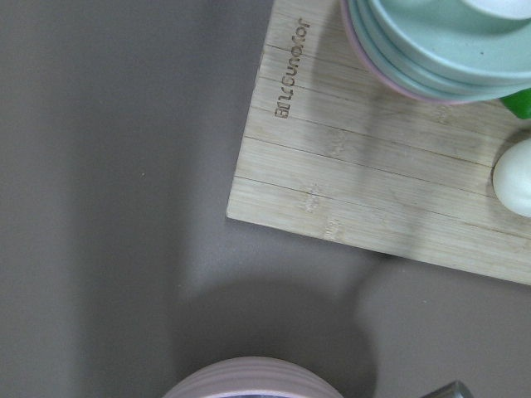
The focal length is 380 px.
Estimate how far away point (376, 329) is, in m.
0.337
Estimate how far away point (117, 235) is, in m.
0.315
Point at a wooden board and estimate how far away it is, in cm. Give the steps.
Position in the image: (367, 167)
Opposite edges: (251, 102), (498, 157)
Size in the image = sqrt((498 - 251)^2 + (157 - 102)^2) = 253 px
True size: about 19.5 cm
Depth = focal length * true size / size in the image = 380 * 19.5 / 253 = 29.3 cm
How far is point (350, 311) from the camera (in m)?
0.333
